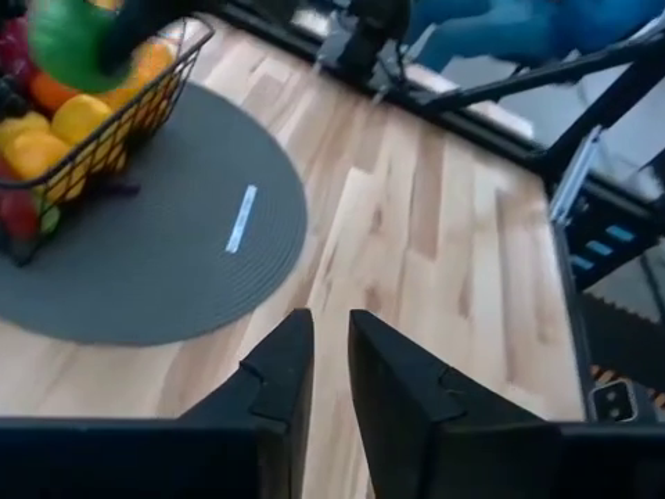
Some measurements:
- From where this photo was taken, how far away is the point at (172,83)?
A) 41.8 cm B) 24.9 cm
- A
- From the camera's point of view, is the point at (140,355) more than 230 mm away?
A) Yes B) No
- A
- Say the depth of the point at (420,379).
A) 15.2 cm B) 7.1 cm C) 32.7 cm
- B
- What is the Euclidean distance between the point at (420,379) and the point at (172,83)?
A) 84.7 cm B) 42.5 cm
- B
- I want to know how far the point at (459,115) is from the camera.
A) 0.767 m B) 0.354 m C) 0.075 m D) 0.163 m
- A
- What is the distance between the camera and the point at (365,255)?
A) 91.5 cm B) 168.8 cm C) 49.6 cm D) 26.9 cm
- C
